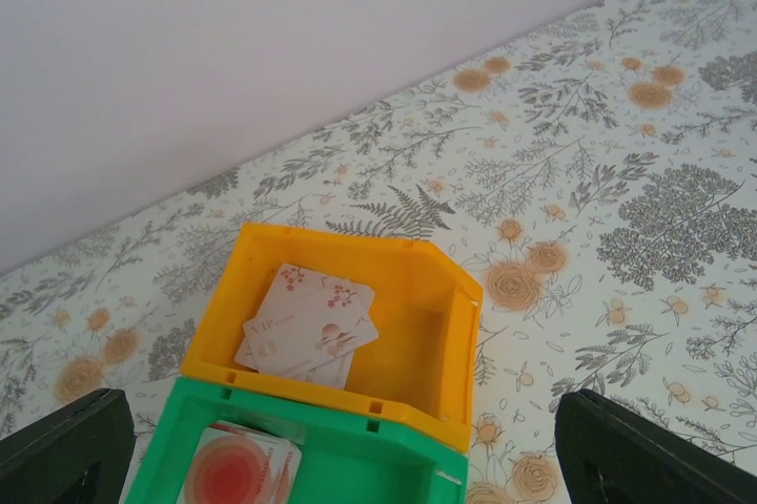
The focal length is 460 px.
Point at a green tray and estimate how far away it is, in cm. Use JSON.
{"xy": [372, 462], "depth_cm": 30.6}
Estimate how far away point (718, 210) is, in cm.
38.3
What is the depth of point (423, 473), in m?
0.28
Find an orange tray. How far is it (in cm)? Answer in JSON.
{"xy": [413, 368], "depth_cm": 34.1}
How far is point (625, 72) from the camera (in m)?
0.49
